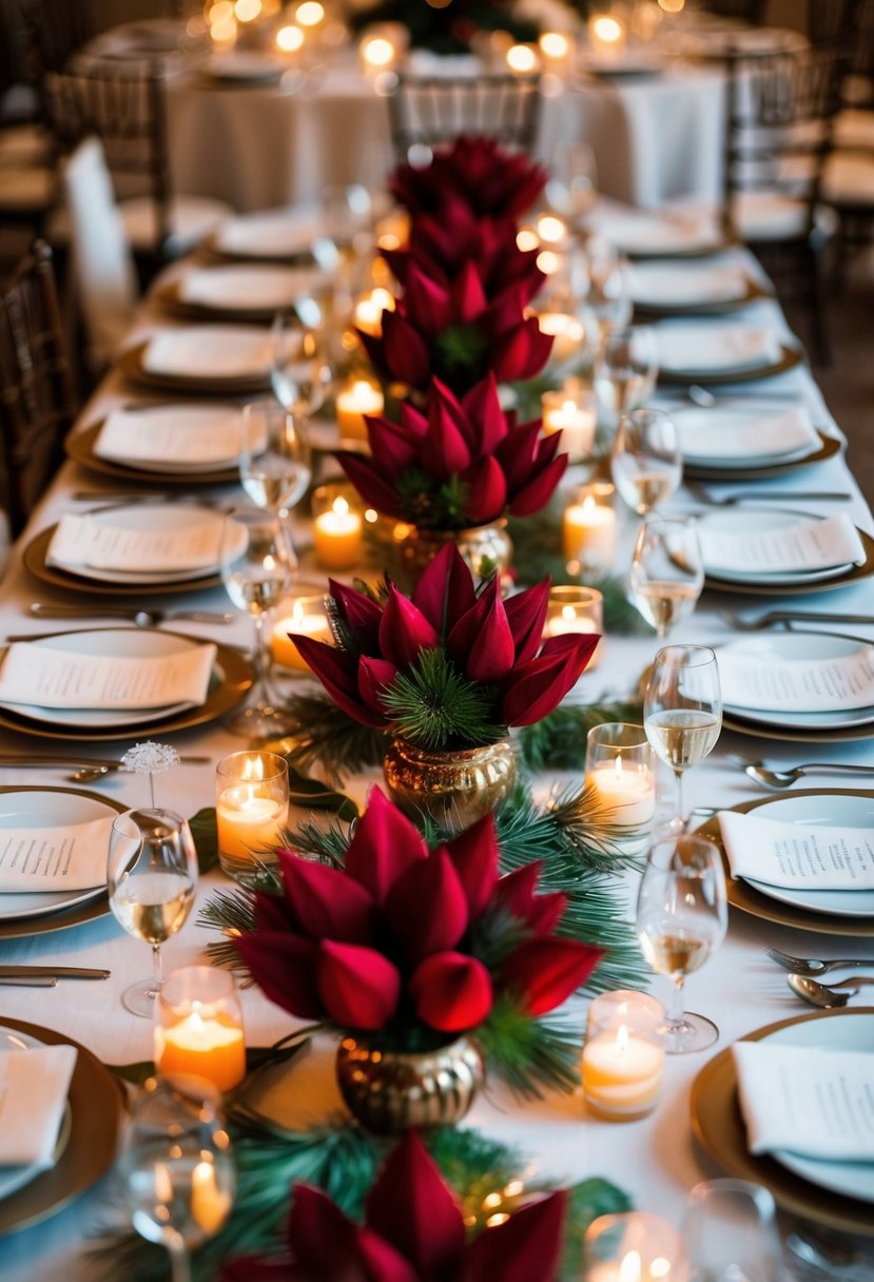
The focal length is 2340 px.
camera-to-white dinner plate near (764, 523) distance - 3.06 m
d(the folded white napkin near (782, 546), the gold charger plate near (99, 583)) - 0.86 m
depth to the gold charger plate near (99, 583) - 2.92 m
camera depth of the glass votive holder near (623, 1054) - 2.06 m
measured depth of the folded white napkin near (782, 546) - 2.98 m
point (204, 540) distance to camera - 3.04 m
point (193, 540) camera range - 3.05 m
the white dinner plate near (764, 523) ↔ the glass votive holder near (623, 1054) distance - 1.16 m
